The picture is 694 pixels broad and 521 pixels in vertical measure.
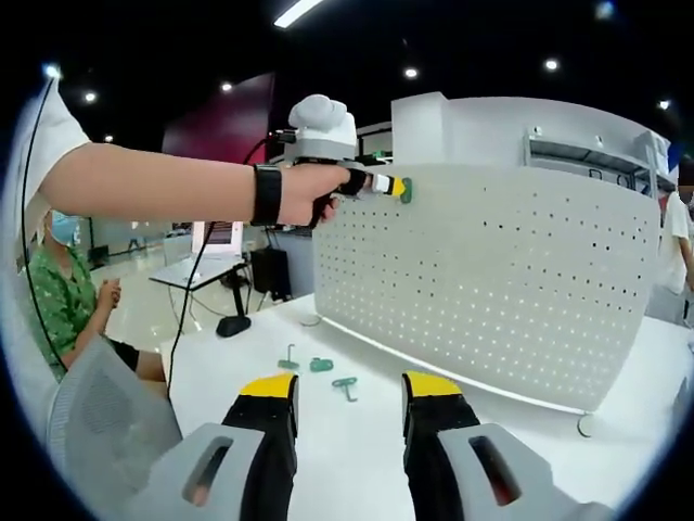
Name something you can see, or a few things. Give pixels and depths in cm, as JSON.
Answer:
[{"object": "bench", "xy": [324, 433], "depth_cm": 26.4}, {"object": "mounting plate", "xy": [488, 282], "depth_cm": 30.3}, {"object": "hook assembly", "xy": [406, 190], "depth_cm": 35.1}]

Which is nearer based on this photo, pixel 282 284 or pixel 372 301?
pixel 372 301

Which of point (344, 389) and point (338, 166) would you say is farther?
point (344, 389)

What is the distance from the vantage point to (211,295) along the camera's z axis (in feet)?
8.85

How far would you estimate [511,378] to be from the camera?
28.8 cm

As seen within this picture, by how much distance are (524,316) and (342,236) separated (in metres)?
0.39

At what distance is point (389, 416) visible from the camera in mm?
296

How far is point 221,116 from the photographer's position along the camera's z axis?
0.56 metres

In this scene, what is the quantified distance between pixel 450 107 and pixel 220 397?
3257 mm

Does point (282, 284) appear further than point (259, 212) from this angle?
Yes

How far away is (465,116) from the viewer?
2071 mm

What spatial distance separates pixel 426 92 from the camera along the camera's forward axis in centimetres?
227.8

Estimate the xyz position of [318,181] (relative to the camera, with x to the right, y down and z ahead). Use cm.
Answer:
(-3.3, -8.9, 22.1)

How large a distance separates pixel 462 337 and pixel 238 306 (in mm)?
902

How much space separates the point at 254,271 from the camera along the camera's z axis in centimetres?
278.2

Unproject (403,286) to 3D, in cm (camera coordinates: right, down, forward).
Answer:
(9.7, 3.2, 41.2)

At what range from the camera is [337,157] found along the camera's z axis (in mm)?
225

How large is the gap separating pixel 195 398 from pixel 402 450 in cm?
34.7
